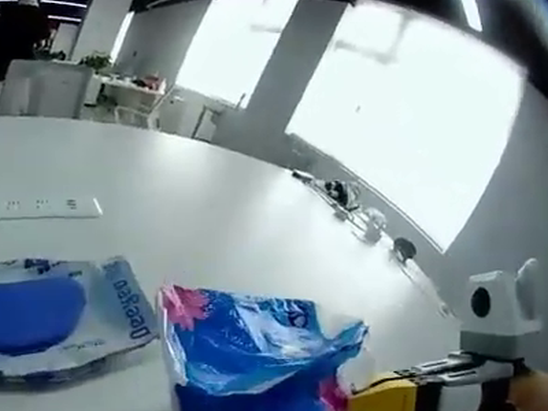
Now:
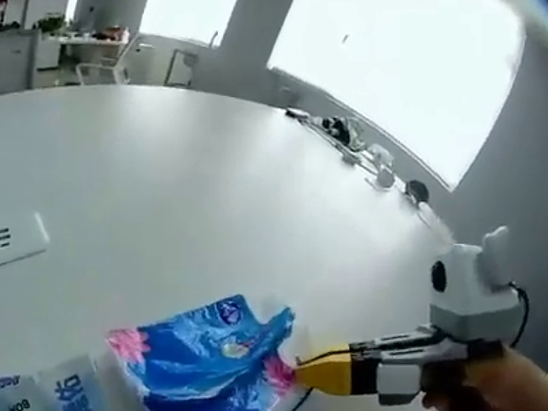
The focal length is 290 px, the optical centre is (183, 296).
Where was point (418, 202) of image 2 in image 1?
[405, 258]
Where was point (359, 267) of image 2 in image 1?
[321, 278]
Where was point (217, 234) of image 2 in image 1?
[211, 234]
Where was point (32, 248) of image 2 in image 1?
[89, 214]
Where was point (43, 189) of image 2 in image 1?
[97, 186]
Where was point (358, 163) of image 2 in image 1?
[349, 220]
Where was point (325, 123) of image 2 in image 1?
[327, 186]
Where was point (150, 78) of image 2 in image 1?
[179, 130]
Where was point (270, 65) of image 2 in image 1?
[288, 130]
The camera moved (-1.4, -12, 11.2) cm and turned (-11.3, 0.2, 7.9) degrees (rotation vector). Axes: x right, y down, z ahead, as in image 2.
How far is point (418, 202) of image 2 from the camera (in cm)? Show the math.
In image 1: (405, 258)
Lens distortion: too large to triangulate
Depth by eye ≈ 87.9 cm
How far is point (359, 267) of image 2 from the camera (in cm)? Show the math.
In image 1: (321, 278)
Lens distortion: too large to triangulate
Depth by eye ≈ 35.8 cm
